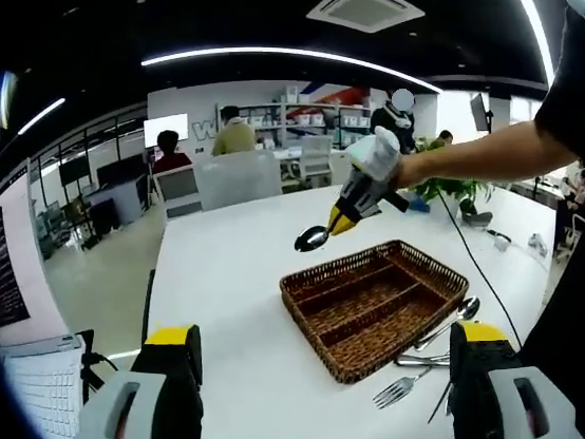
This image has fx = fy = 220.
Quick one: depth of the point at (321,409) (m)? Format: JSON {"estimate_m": 0.22}
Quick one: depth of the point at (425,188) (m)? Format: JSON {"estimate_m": 0.77}
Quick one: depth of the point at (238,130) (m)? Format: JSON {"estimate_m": 2.19}
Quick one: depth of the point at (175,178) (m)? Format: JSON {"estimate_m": 1.79}
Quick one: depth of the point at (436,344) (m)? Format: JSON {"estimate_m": 0.29}
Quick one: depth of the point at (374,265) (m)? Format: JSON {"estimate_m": 0.52}
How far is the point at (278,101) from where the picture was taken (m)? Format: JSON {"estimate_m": 4.39}
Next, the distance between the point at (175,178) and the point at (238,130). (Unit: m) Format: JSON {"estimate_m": 0.84}
